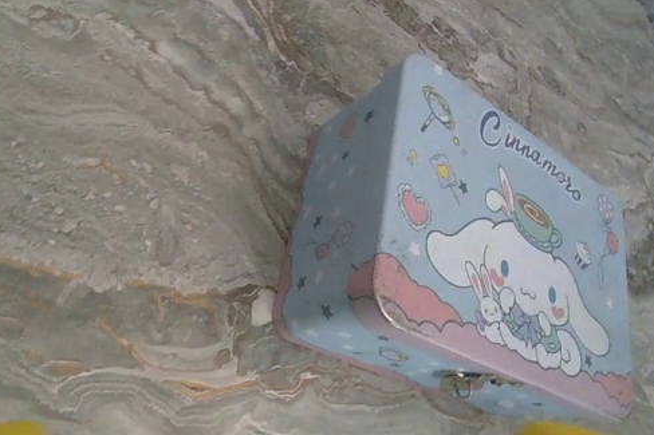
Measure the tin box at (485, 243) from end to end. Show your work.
True size: about 18.4 cm
Opposite edges: (305, 179), (627, 294)
Size in pixels = sqrt((627 - 305)^2 + (294 - 179)^2) = 342 px
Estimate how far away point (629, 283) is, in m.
0.442
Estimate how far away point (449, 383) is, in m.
0.251
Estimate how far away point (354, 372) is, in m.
0.267
